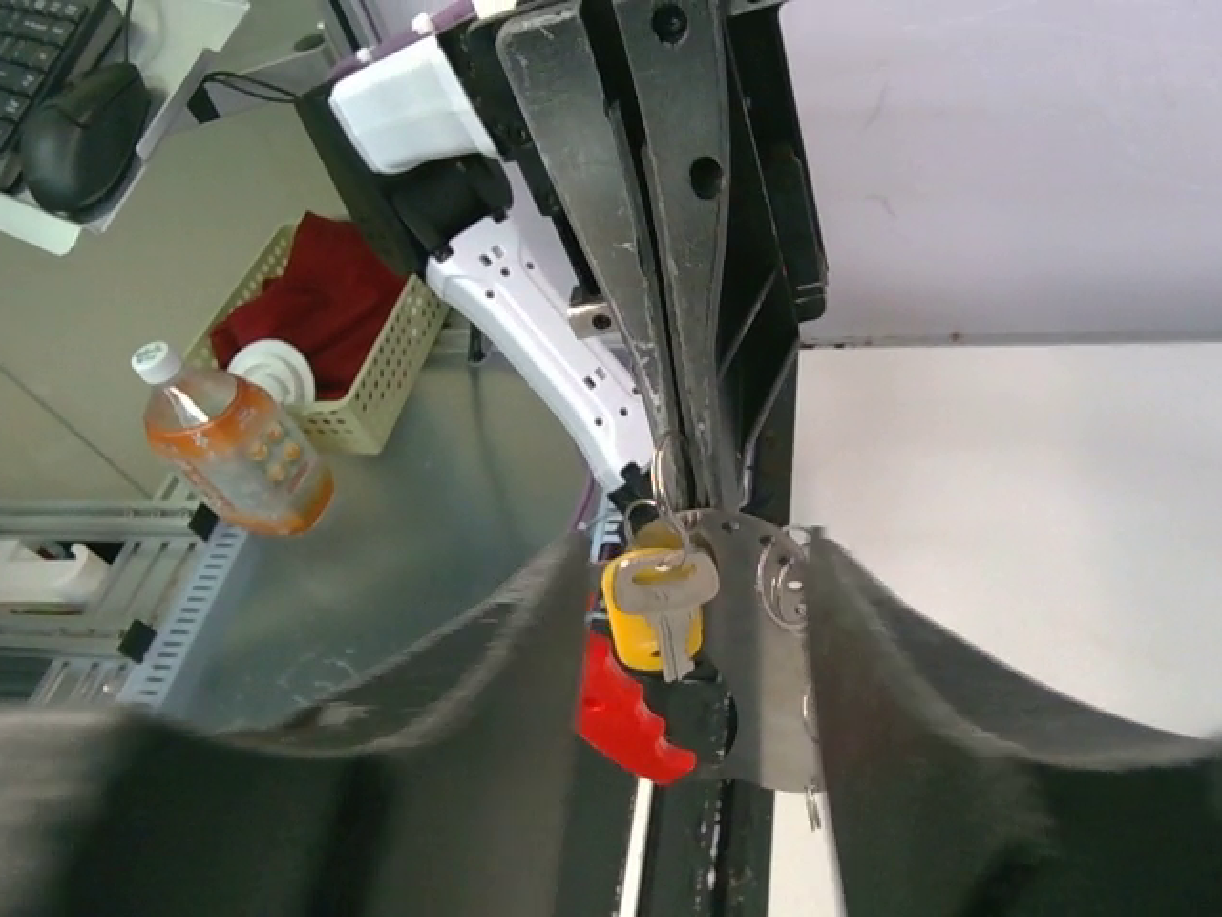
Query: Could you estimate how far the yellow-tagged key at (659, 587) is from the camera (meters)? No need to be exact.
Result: around 0.19 m
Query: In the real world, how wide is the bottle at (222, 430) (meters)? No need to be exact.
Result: around 0.09 m
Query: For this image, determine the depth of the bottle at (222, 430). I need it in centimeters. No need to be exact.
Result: around 64 cm
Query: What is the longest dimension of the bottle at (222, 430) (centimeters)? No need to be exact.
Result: around 20 cm
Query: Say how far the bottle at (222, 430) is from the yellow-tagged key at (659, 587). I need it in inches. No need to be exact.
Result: around 23 in
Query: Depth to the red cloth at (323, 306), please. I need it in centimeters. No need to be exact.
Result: around 86 cm
